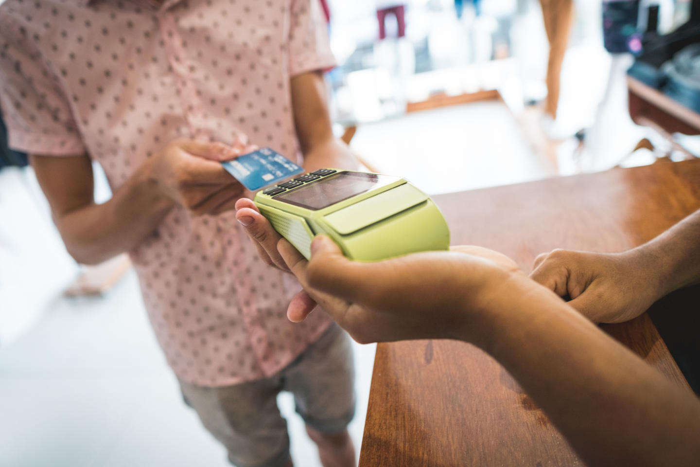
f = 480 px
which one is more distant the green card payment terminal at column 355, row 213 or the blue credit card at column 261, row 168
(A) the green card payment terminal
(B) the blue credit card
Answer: (B)
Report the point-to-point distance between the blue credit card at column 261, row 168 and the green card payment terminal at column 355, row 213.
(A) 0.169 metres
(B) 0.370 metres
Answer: (A)
